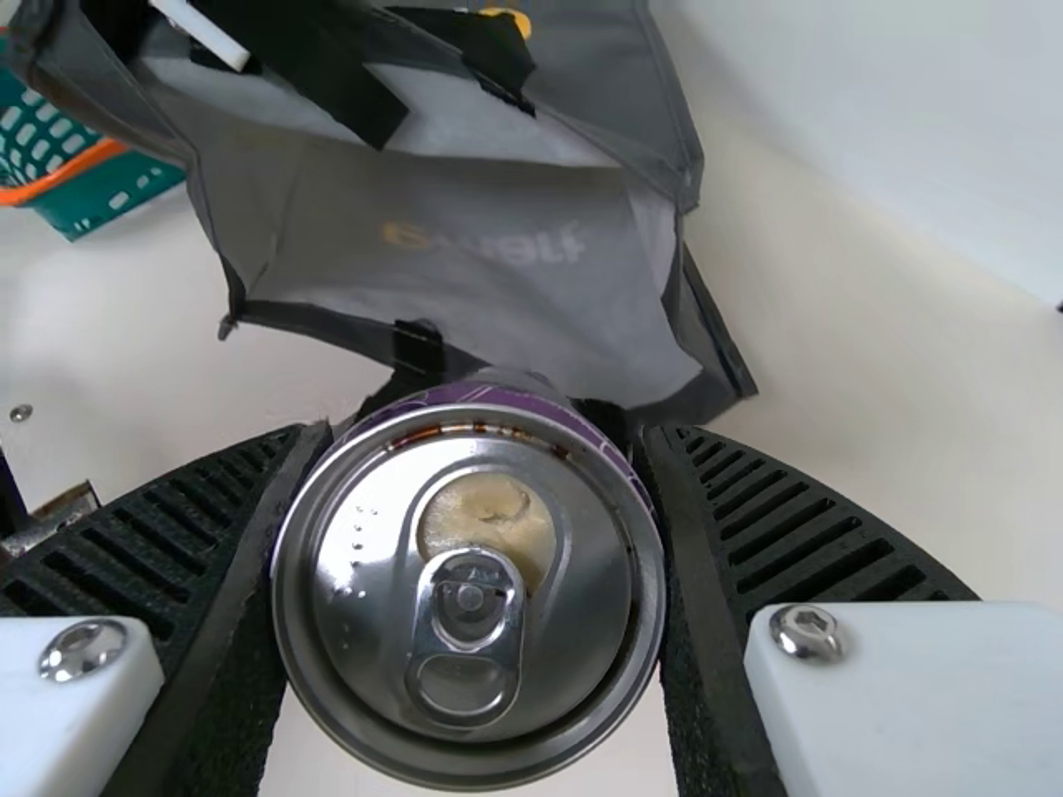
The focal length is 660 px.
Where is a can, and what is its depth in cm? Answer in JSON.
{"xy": [470, 557], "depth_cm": 8.7}
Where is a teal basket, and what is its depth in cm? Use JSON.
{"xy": [108, 181], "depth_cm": 52.8}
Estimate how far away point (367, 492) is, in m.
0.091
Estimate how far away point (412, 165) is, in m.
0.496
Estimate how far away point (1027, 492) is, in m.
0.371
